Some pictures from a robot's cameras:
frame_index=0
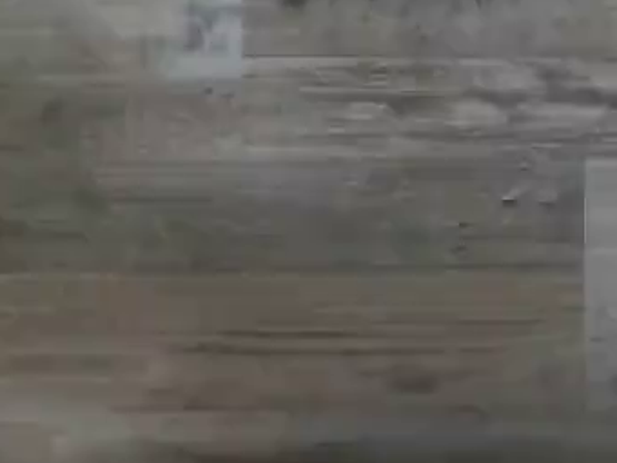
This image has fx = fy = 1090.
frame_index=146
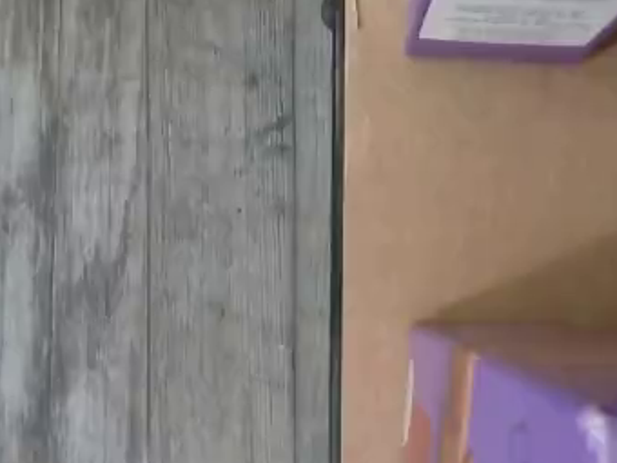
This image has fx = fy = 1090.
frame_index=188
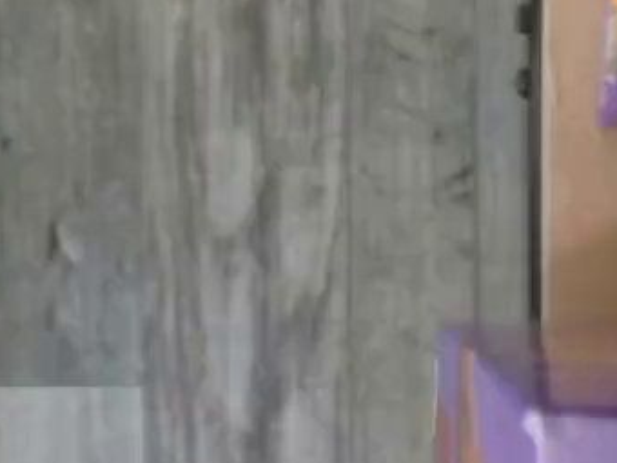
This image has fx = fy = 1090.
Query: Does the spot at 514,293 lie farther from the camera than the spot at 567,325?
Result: Yes.
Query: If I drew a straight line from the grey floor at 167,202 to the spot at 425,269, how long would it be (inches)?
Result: 3.8
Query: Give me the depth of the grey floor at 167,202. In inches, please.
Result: 16.0
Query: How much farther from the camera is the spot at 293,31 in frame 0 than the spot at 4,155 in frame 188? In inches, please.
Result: 15.6
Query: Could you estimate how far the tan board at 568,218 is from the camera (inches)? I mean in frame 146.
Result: 11.3
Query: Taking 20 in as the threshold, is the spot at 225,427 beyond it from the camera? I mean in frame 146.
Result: No.
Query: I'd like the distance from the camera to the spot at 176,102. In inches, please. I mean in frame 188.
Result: 16.1
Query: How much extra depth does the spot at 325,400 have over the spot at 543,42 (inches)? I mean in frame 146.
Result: 3.6
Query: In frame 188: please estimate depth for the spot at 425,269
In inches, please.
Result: 15.8
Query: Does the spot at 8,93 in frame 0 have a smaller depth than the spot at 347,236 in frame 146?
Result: No.
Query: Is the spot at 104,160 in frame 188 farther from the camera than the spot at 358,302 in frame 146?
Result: Yes.
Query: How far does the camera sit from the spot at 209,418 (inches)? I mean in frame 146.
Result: 14.1
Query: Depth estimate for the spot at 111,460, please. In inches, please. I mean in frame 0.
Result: 31.8
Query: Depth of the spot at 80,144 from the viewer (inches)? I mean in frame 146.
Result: 14.2
